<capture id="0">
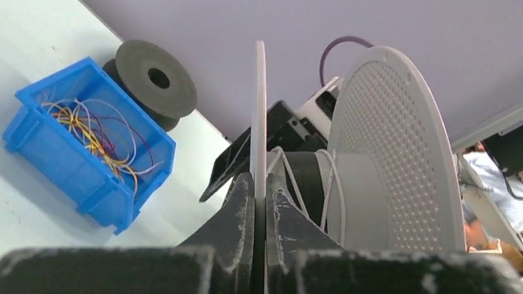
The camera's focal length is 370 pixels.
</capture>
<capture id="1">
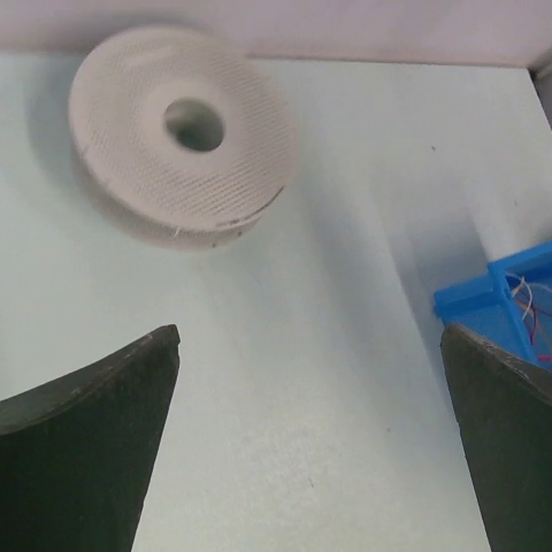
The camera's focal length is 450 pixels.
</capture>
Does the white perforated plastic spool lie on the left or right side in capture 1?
Left
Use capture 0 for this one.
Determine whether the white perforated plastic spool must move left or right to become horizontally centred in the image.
Left
